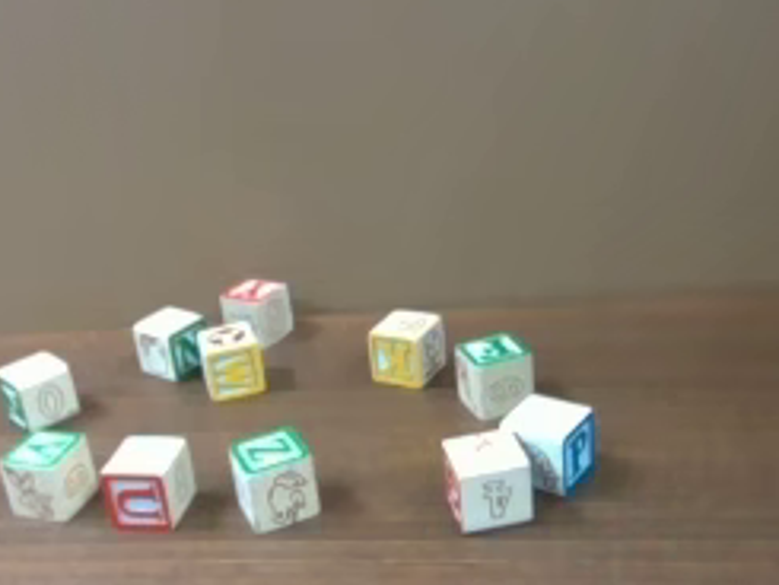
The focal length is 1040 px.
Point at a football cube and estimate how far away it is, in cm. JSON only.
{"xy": [551, 424], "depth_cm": 43.8}
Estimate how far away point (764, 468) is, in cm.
44.1
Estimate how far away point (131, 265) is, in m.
0.650
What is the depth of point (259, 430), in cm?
52.2
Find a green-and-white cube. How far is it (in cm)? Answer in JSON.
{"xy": [268, 456], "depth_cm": 44.1}
